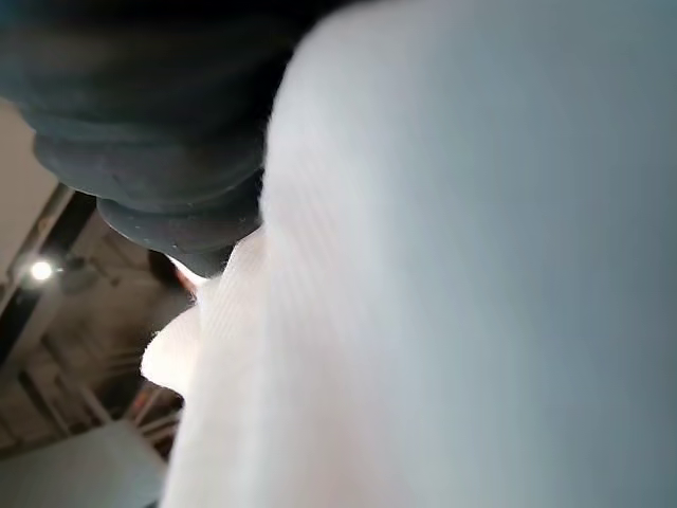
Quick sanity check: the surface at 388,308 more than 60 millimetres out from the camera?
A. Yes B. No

A

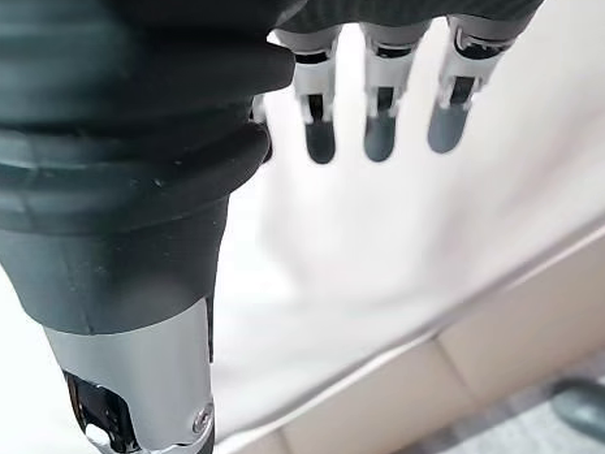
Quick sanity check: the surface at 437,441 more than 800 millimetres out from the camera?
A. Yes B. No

B

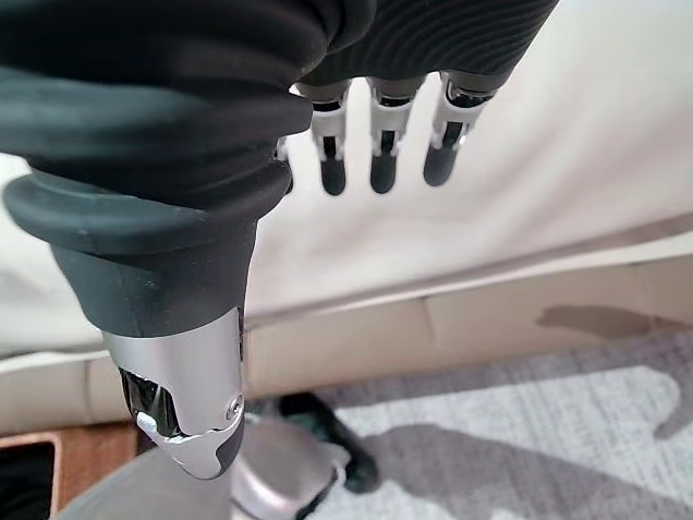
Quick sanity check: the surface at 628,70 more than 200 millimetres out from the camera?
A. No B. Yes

B

